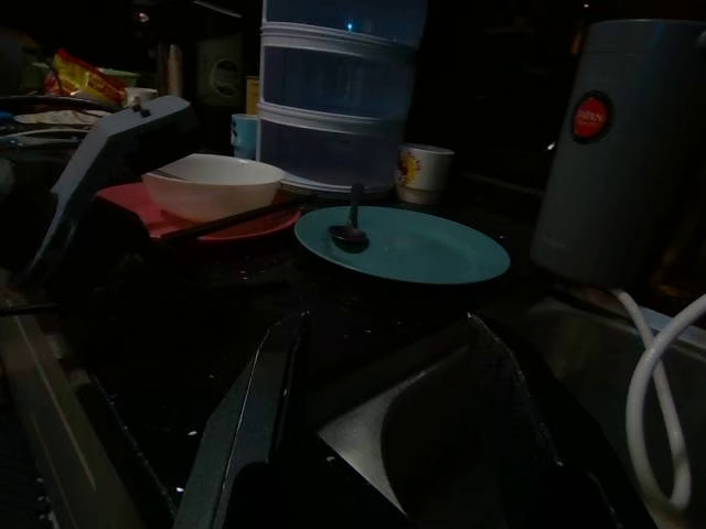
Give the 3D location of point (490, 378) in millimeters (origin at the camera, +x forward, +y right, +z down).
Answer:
(97, 30, 26)

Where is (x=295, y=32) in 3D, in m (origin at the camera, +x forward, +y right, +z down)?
(0.554, -0.072, -0.280)

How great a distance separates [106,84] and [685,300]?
3.760ft

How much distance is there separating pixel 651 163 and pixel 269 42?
17.82 inches

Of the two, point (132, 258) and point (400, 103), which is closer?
point (132, 258)

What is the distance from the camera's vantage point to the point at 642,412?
0.32m

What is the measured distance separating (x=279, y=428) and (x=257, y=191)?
1.258ft

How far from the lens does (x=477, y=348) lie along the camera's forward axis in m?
0.11

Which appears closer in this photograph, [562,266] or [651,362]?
[651,362]

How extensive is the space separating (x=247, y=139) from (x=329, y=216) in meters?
0.33

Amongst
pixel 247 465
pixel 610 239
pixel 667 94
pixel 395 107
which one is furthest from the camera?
pixel 395 107

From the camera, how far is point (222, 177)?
0.52 m

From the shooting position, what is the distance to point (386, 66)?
1.951 ft

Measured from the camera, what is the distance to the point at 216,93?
2.736 feet

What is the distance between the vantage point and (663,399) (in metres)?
0.40

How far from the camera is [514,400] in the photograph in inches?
3.28

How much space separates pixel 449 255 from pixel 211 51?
62.3cm

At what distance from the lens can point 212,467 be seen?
6.7 cm

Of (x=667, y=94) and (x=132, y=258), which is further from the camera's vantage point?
(x=667, y=94)

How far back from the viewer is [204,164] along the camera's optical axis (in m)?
0.51

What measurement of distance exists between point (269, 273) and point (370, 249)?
0.11m

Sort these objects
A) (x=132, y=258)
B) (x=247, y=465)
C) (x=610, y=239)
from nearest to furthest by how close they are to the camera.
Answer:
(x=247, y=465)
(x=132, y=258)
(x=610, y=239)

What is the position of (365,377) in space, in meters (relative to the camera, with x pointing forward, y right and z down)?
(0.294, 0.008, 0.079)
